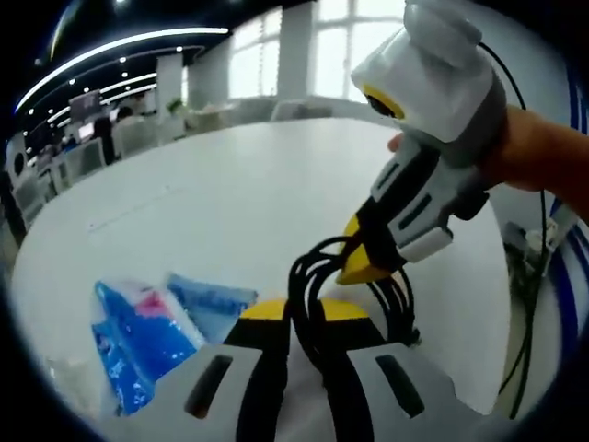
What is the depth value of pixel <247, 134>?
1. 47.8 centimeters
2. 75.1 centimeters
2
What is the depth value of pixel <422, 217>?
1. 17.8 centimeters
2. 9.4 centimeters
2
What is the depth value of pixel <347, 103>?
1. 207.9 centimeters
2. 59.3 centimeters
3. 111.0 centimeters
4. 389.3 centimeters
1
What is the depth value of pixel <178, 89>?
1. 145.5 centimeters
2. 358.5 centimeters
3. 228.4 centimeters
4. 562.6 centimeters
2
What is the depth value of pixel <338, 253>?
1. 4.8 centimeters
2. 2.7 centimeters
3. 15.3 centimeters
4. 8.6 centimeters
3
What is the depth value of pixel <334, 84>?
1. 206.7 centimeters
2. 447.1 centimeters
1
